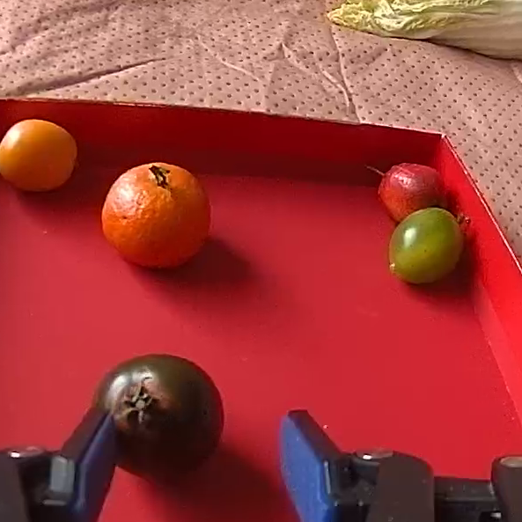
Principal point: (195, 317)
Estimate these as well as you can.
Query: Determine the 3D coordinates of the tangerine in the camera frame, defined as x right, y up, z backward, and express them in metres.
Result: (-0.015, 0.019, -0.233)
